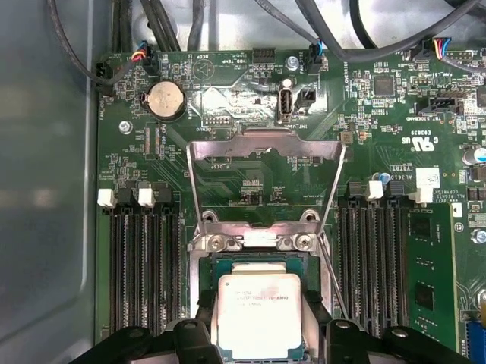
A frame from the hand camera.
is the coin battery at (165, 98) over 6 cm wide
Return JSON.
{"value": false}
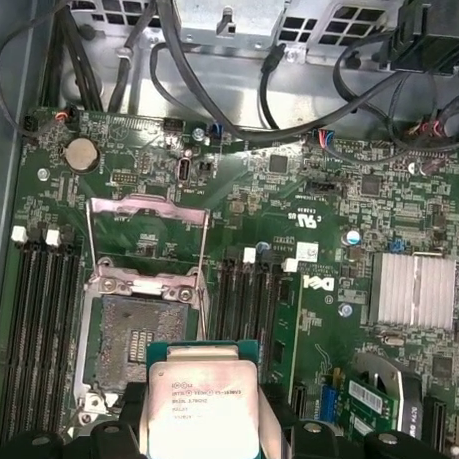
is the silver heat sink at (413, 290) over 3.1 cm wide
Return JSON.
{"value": true}
